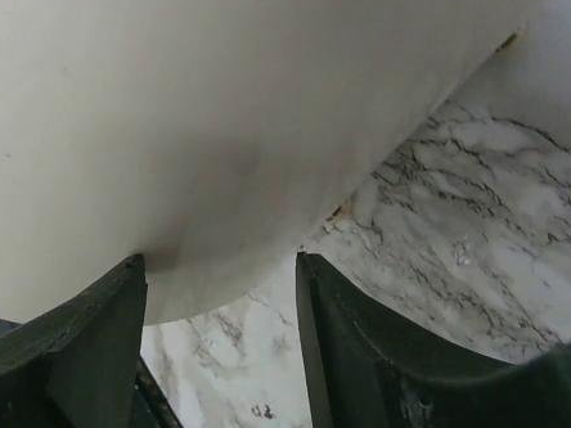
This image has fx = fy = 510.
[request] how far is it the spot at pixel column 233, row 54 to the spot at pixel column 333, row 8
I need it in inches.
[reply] 0.9
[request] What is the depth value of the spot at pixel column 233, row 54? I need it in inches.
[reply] 4.1
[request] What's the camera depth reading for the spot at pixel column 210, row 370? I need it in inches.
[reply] 15.6
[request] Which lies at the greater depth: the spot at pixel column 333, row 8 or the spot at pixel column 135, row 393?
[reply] spot at pixel column 135, row 393
